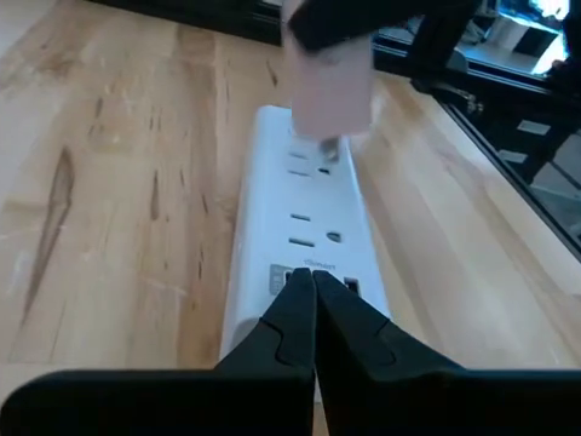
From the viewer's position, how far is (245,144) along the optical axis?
0.838 ft

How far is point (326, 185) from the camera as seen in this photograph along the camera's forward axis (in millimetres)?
172

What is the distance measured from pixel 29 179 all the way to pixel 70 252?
52 mm

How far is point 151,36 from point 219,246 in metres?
0.264

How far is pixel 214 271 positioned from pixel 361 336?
0.110 metres

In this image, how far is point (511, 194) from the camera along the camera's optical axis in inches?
12.10

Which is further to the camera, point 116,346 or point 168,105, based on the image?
point 168,105

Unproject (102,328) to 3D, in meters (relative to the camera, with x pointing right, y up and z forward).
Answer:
(-0.066, -0.039, 0.135)

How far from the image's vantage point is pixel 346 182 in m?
0.180

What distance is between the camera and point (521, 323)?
19.8 centimetres

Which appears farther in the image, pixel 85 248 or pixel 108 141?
pixel 108 141

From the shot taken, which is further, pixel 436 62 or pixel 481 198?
pixel 436 62

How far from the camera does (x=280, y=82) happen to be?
0.354m

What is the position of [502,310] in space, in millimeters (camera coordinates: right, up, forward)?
(108, -47, 202)

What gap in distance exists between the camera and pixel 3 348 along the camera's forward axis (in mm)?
120

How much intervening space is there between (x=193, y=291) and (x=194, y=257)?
19mm

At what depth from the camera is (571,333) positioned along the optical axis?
0.204m

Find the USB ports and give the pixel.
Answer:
(351,286)
